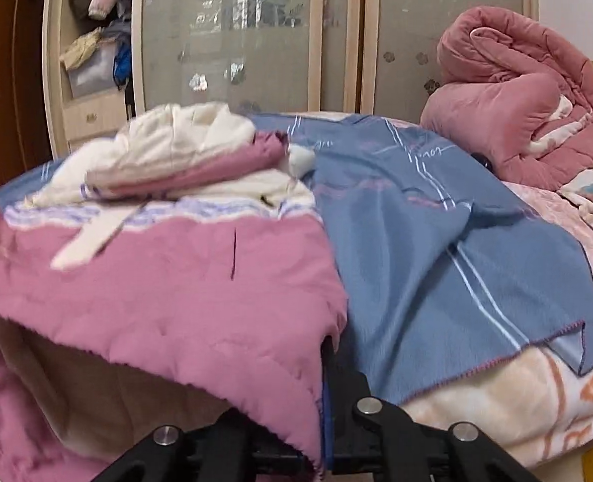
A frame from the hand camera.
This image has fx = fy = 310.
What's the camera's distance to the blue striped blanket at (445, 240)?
Close to 0.272 m.
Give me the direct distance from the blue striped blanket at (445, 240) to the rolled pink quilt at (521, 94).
Roughly 0.619 m.
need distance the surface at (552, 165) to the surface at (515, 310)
Approximately 0.592 m.
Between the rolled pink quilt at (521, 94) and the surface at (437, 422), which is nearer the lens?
That's the surface at (437, 422).
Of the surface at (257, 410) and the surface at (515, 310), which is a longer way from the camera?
The surface at (515, 310).
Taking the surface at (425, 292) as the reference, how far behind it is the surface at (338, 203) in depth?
About 0.152 m further away.
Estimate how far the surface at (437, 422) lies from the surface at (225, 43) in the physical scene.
About 1.364 m.
